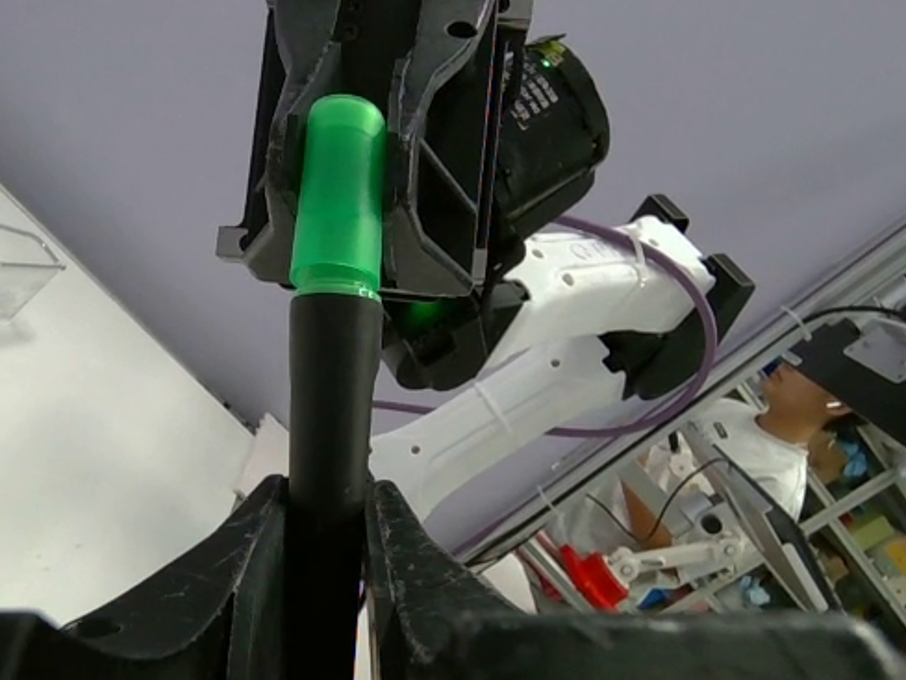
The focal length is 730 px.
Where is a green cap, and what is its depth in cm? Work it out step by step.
Location: (338, 232)
Endpoints: (301, 193), (381, 198)
Apparent size = sqrt((381 - 301)^2 + (198 - 193)^2) = 80 px
Real size: about 1.4 cm
Distance from the camera = focal length * real size / apparent size = 730 * 1.4 / 80 = 12.8 cm
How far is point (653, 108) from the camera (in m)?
0.698
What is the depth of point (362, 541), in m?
0.130
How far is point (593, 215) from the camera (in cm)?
73.8
